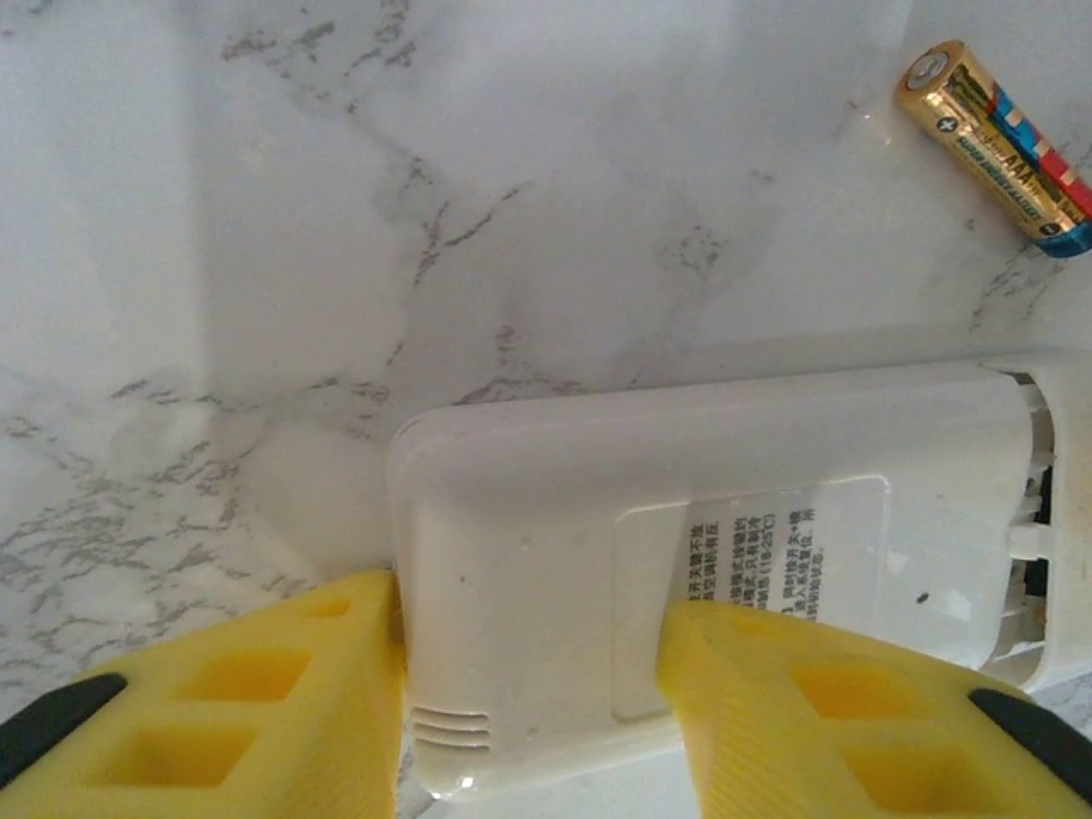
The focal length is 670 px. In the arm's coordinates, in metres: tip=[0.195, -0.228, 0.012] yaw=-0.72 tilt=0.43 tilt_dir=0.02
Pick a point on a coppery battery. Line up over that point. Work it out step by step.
Coppery battery: at (952, 98)
Going straight down, the gripper lands at: (550, 614)
Gap right in the picture: about 0.057 m
Gap up in the picture: about 0.071 m
Picture right, in the arm's axes = (cos(yaw), sin(yaw)) = (cos(-0.72), sin(-0.72)) = (0.752, -0.659)
Picture up, in the arm's axes = (-sin(yaw), cos(yaw)) = (0.659, 0.752)
Move = gap right * picture right + gap up * picture up = 0.057 * (0.752, -0.659) + 0.071 * (0.659, 0.752) = (0.090, 0.016) m
Goal = tip + move = (0.195, -0.228) + (0.090, 0.016) = (0.285, -0.212) m
Length of the move = sqrt(0.090^2 + 0.016^2) = 0.091 m
Lined up already (within 0.02 m)? 0.091 >= 0.02, so no
